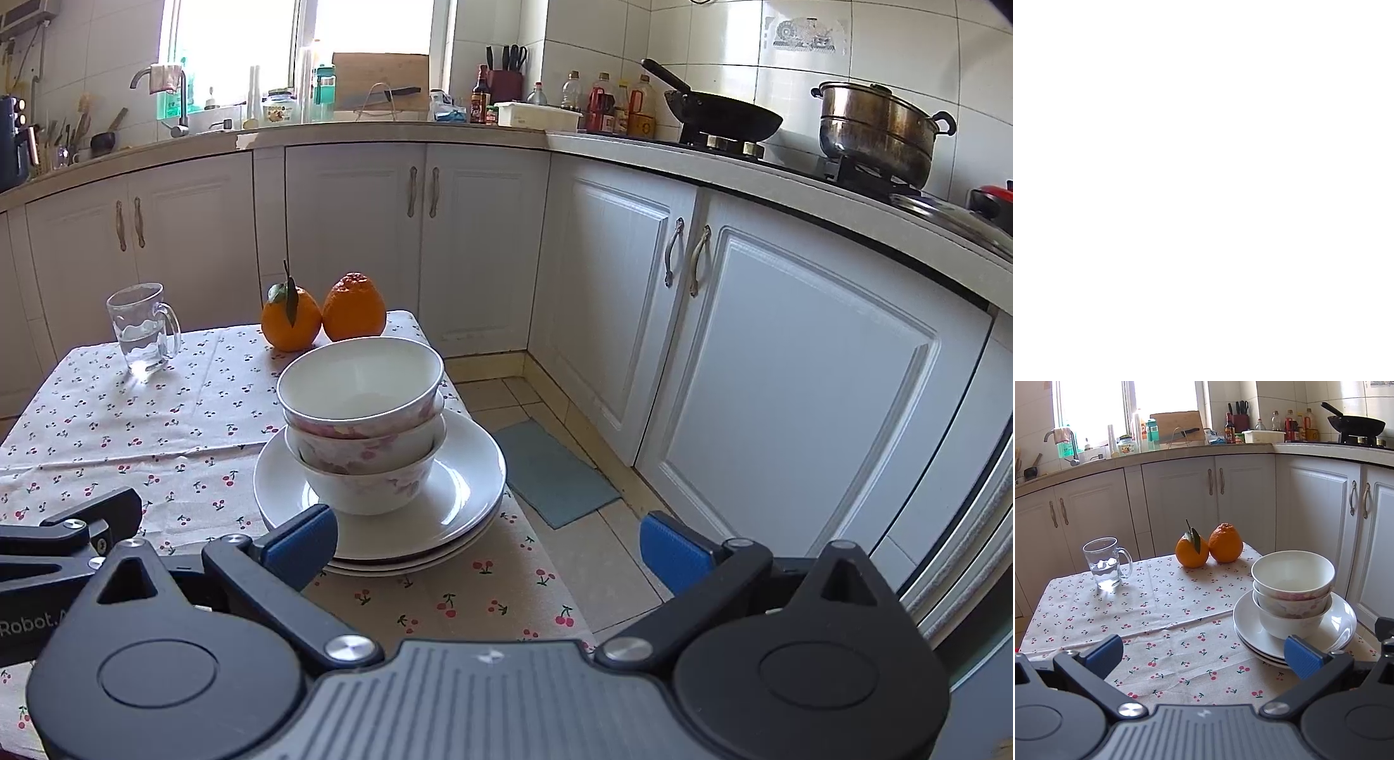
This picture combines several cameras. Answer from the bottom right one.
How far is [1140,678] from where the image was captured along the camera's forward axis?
0.309m

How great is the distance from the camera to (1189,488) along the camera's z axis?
1.260 meters

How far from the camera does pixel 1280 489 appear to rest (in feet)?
4.470

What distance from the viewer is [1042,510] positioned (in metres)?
1.050

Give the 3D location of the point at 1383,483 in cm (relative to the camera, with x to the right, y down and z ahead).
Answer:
(65.5, -32.6, 69.3)

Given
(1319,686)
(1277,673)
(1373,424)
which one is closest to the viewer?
(1319,686)

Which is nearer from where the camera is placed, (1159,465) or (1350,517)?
(1350,517)

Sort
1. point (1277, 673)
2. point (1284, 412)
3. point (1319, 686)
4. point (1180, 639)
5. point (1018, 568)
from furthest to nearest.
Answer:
point (1284, 412), point (1018, 568), point (1180, 639), point (1277, 673), point (1319, 686)

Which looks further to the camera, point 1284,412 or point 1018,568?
point 1284,412

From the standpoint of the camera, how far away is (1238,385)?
148.3 centimetres

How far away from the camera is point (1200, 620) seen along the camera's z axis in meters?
0.413

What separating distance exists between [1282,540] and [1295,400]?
3.518 feet

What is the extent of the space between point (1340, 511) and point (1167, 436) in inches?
45.54

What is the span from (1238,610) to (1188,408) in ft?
5.740

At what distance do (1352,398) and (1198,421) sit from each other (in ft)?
3.493

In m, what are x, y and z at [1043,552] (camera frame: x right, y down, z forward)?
(-0.868, -0.104, 1.137)

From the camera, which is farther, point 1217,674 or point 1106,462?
point 1106,462

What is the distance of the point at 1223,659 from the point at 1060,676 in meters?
0.281

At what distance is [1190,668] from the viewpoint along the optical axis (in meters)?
0.321

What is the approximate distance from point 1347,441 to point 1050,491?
4.874 ft

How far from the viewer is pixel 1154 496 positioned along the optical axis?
4.008 ft

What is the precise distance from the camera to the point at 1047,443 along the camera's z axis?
1.273 metres

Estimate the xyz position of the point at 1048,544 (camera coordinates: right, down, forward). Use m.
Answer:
(-0.834, -0.143, 1.131)
